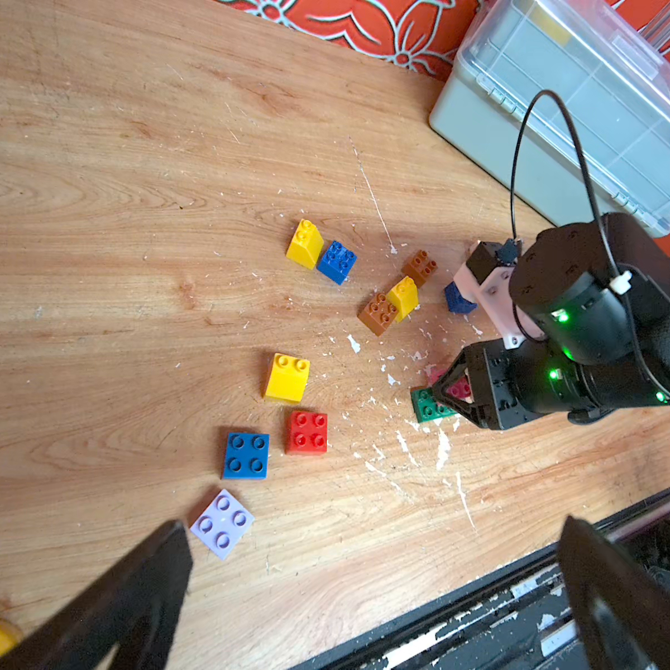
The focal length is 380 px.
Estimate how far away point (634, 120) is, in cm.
49.3
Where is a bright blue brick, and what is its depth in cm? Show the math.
Location: (248, 445)
Edges: (225, 455), (268, 457)
Size in pixels = sqrt((268 - 225)**2 + (457 - 455)**2) = 43 px
True size ~ 3.2 cm
Depth = focal length * true size / size in pixels = 380 * 3.2 / 43 = 28.3 cm
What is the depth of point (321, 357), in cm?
37.3
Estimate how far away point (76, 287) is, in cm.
30.4
